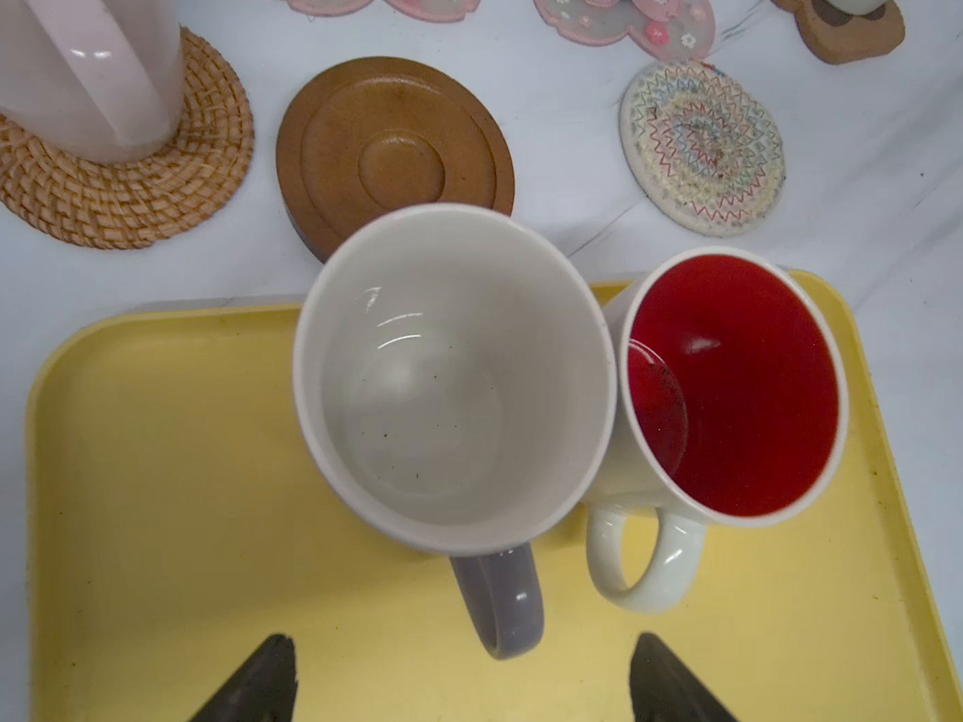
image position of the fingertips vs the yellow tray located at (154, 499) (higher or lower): lower
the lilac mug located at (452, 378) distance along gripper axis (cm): 12.1
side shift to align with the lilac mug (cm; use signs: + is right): -0.3
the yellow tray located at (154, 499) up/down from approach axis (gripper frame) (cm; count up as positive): -2.2
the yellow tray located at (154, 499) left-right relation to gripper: left
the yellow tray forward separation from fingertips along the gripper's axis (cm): 8.1
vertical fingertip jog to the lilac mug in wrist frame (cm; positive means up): 0.7
